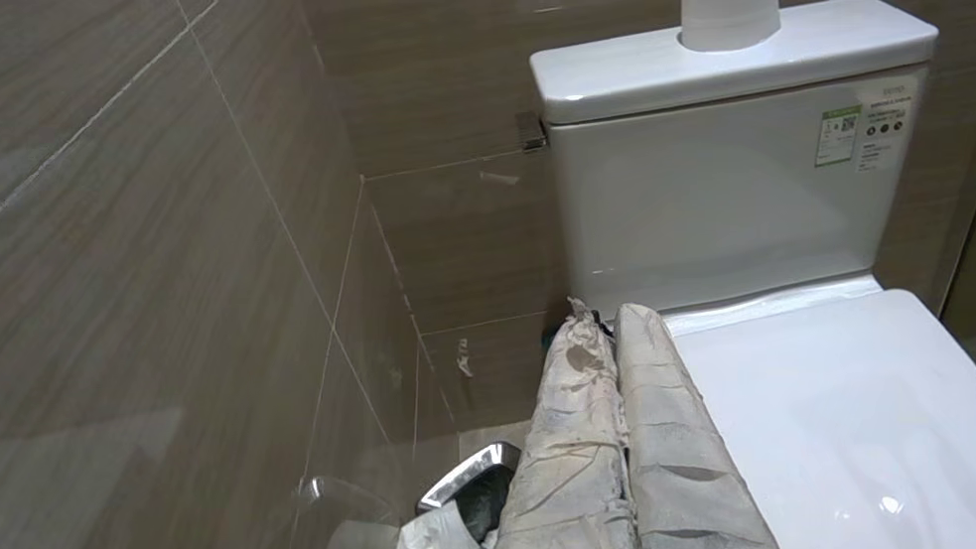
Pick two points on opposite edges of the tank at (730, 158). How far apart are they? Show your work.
Actual size: about 40.5 cm
Edge pixels: (558, 190), (913, 126)
Size in pixels = sqrt((913 - 558)^2 + (190 - 126)^2) = 361 px
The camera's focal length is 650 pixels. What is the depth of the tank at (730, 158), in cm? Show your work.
Distance from the camera = focal length * actual size / size in pixels = 650 * 40.5 / 361 = 72.9 cm
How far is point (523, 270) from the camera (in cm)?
109.7
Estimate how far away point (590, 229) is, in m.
0.754
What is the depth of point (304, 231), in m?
0.658
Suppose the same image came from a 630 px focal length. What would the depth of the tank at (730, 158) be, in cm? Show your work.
Distance from the camera = focal length * actual size / size in pixels = 630 * 40.5 / 361 = 70.7 cm
